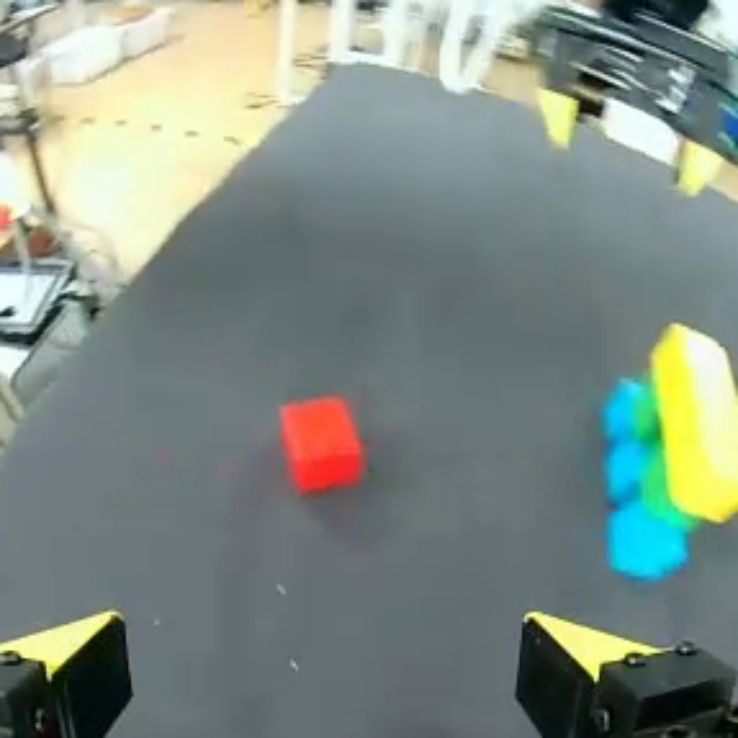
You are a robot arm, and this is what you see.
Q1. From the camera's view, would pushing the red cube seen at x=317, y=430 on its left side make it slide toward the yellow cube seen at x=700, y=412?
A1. yes

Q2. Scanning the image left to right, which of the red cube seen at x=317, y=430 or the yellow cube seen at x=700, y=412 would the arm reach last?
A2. the yellow cube

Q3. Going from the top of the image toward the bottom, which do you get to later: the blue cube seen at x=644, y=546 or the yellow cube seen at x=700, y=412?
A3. the blue cube

